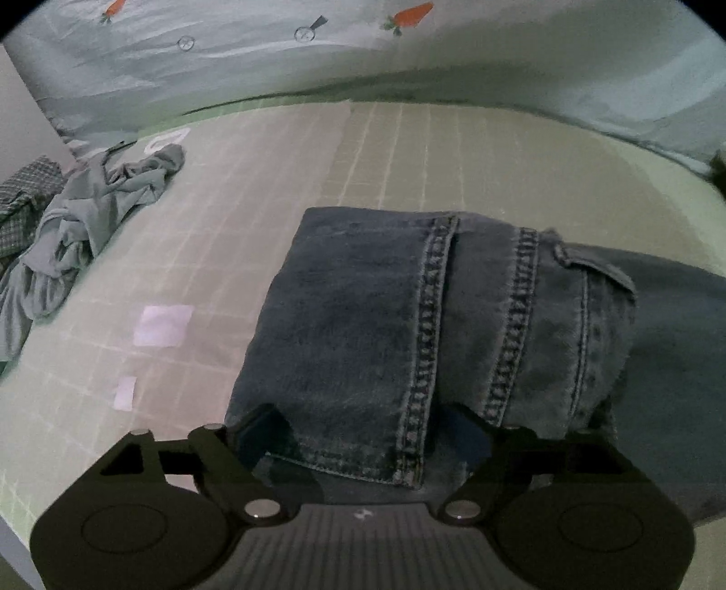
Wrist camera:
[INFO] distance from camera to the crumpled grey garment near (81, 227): 29 cm
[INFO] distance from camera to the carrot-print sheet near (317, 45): 36 cm
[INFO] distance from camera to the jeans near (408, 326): 16 cm
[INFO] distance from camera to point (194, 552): 4 cm
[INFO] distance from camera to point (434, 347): 15 cm
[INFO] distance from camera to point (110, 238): 33 cm
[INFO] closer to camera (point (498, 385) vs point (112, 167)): point (498, 385)
